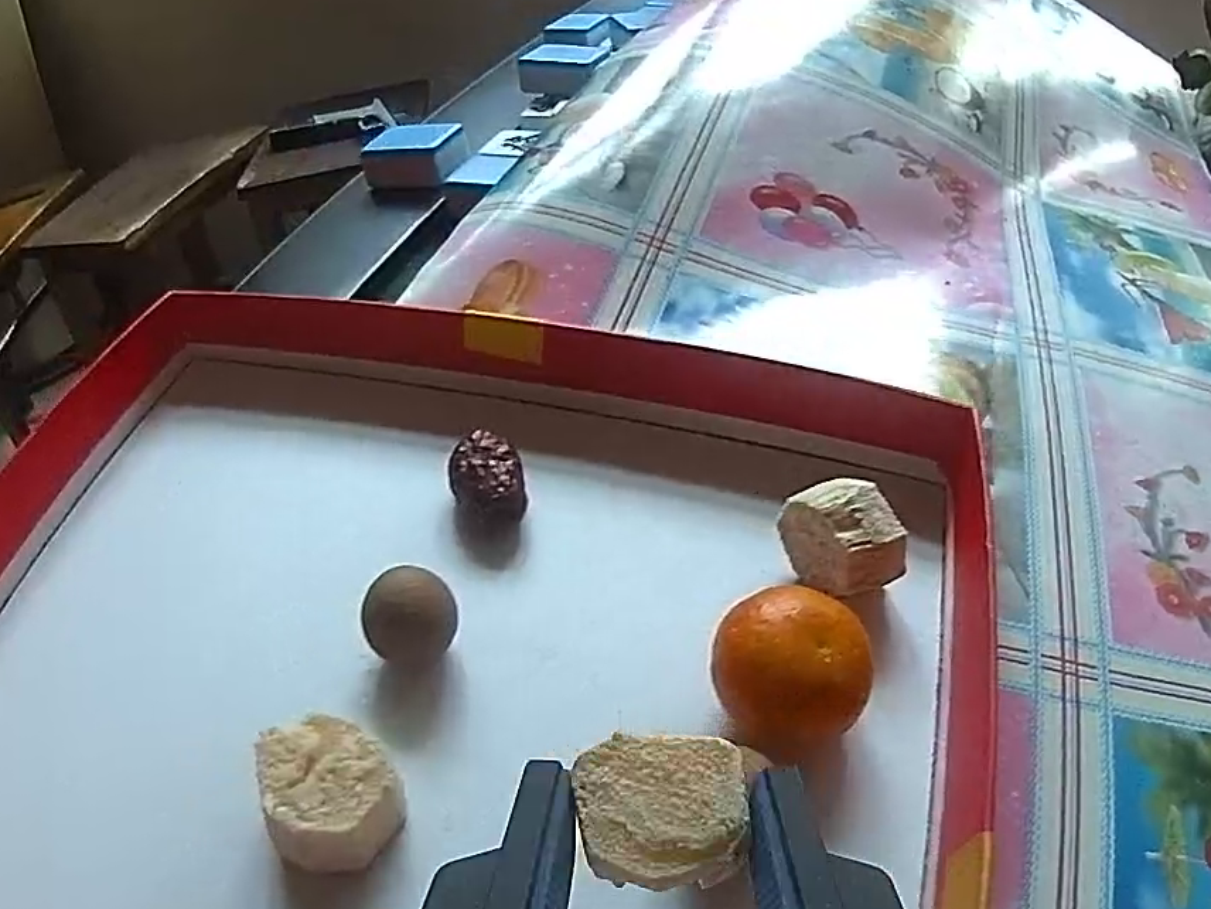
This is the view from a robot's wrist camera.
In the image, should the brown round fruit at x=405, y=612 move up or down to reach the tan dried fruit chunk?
down
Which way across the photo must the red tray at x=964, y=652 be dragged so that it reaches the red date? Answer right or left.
left
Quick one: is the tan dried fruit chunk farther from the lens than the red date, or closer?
closer
